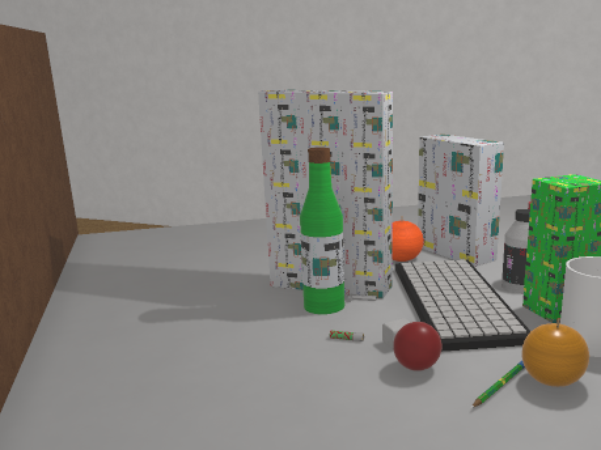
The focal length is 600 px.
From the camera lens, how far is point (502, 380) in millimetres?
635

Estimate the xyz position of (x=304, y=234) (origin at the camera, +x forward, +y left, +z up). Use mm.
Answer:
(834, -6, -14)

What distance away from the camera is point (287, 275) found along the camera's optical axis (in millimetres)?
950

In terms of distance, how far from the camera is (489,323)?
0.753 meters

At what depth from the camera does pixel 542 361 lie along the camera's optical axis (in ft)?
1.984

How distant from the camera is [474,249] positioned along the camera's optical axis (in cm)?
100.2

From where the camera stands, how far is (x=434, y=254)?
1.086 m

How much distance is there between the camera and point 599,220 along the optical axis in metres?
0.759

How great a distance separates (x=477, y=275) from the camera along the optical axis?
924mm

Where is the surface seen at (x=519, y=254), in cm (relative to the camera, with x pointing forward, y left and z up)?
(87.1, -32.9, -4.4)

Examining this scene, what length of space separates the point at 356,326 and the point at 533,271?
0.261m

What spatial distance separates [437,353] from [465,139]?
19.26 inches

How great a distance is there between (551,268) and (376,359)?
27.2 centimetres

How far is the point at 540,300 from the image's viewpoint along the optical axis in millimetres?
800

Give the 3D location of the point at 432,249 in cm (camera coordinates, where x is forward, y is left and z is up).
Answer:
(109.4, -24.6, -4.5)
